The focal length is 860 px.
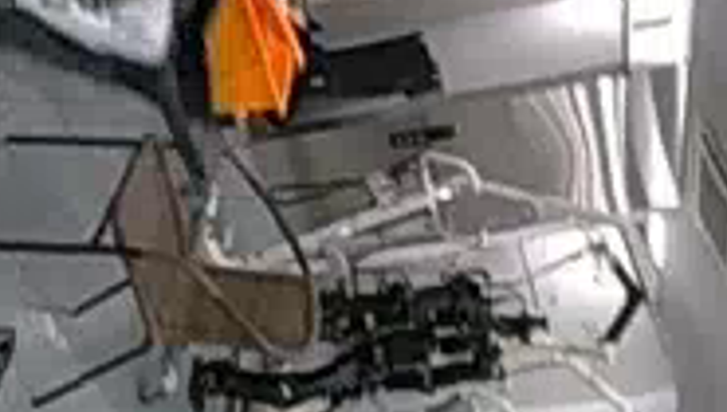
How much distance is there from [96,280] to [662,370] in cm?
514.2

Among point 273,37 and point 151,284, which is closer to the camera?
point 273,37

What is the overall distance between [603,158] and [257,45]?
443.1 cm

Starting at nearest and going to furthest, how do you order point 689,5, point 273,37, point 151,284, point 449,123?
point 273,37
point 151,284
point 689,5
point 449,123

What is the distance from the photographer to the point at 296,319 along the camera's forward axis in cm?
219.9

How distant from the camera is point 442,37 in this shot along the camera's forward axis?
17.376ft

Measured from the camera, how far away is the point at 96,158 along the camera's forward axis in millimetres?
2845

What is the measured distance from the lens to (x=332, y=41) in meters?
5.330

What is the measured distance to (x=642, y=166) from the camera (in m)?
5.573

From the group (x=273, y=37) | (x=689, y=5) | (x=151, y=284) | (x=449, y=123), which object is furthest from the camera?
(x=449, y=123)

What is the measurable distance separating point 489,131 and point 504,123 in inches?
4.16

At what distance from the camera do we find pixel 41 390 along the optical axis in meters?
2.291

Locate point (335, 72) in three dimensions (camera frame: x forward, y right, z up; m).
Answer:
(5.304, -0.183, 0.839)

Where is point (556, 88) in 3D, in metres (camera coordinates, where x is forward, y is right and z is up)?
(5.157, 1.131, 0.709)

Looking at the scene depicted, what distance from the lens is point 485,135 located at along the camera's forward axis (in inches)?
209.88

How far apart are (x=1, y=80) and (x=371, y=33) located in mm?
3223

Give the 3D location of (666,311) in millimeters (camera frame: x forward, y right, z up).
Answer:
(6702, 2268, -794)

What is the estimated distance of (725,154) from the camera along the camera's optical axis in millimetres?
4961

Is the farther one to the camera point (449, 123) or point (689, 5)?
point (449, 123)

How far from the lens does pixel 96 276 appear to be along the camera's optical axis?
271.5 cm

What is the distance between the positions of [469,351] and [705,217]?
9.243ft

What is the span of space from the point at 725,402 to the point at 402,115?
2865 mm

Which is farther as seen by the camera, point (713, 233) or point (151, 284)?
point (713, 233)
